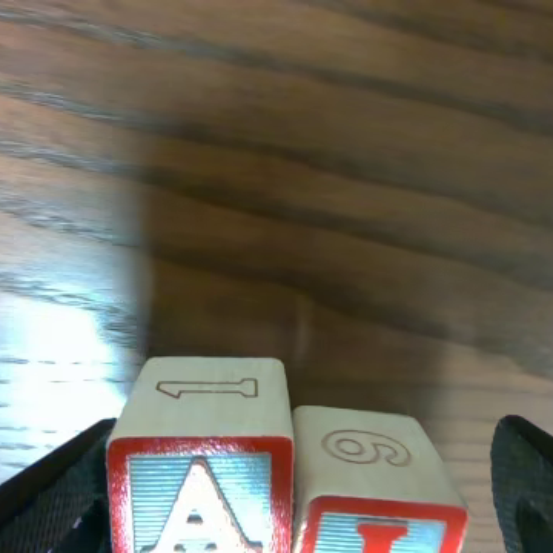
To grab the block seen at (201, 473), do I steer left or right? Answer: Left, judging by the image.
